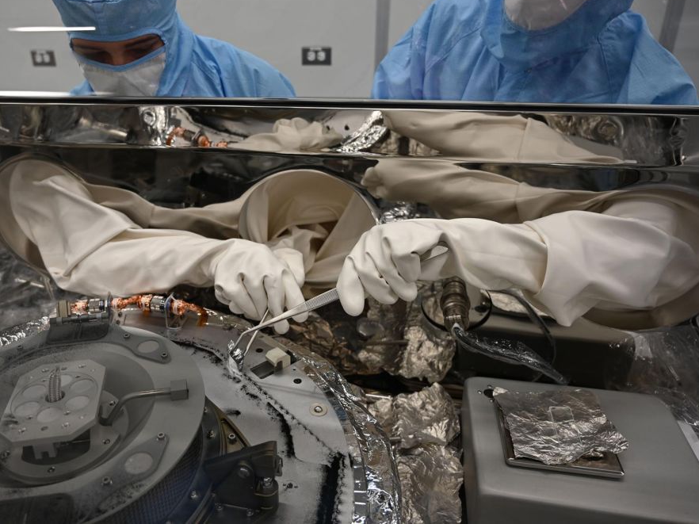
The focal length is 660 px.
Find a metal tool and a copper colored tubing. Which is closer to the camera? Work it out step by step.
Metal tool: at (301, 308), depth ≈ 98.0 cm
Copper colored tubing: at (173, 307), depth ≈ 107.8 cm
Comparison: 98.0 < 107.8
Answer: metal tool
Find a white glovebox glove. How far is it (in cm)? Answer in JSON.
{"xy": [144, 254], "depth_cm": 111.2}
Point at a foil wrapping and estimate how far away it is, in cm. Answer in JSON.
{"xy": [557, 426], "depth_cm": 89.3}
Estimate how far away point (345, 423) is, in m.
0.92
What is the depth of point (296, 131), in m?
1.04
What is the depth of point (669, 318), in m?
1.01
